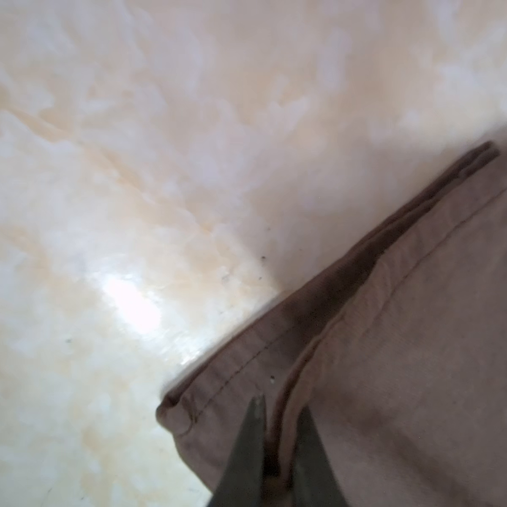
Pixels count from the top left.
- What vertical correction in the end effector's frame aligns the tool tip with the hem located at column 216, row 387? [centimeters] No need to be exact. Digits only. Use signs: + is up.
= -3
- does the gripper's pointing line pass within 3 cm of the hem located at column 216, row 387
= No
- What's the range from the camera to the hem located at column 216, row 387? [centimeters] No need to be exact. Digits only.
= 14
